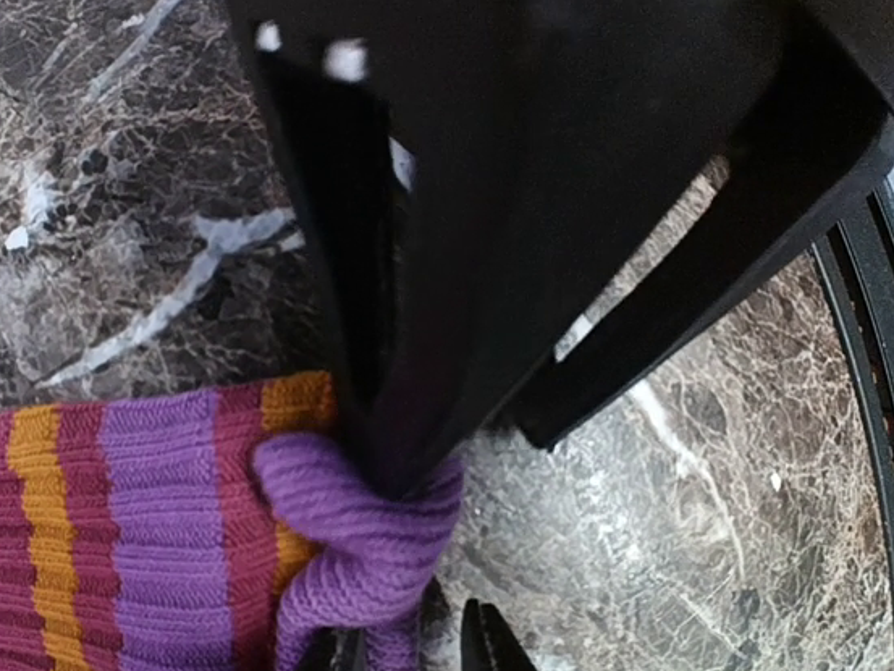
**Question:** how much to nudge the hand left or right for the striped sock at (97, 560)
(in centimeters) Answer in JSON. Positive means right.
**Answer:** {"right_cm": -5.6}

